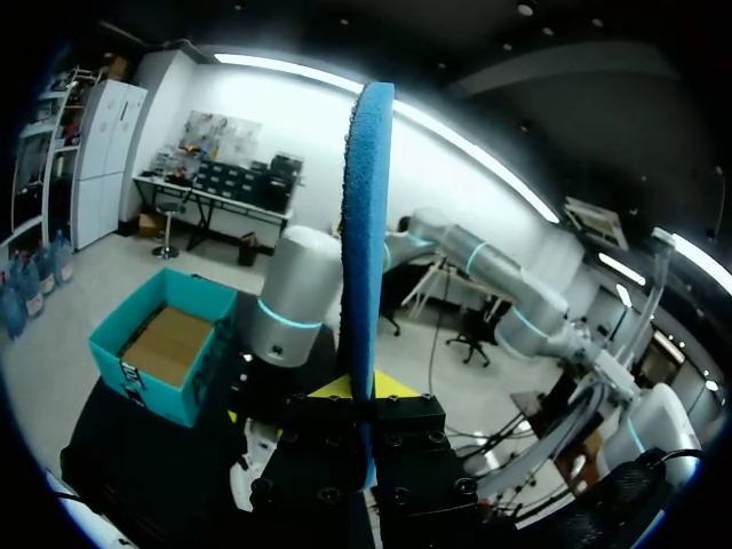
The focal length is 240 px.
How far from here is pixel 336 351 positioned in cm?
86.4

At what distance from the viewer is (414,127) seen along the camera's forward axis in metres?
2.762

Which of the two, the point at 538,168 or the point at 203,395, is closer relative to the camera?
the point at 203,395

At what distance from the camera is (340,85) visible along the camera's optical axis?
212.3 cm

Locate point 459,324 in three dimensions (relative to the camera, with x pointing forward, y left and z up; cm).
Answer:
(370.6, -150.9, -71.0)

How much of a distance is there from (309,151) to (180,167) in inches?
72.87

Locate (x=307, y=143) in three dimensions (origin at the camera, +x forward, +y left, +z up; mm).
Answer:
(2628, 752, 1729)

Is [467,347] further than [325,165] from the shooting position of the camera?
Yes

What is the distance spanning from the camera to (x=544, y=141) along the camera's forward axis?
2.492 m

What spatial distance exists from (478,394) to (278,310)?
2579mm

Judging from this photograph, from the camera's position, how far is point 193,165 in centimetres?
232.6

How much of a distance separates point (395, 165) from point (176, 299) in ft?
9.844

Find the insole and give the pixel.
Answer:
(368, 229)

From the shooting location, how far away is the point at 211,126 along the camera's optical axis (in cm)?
223.0

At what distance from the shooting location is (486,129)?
259.1 centimetres

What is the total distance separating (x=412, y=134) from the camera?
110.20 inches

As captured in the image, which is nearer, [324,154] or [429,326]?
[324,154]

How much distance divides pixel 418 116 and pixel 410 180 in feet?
3.018
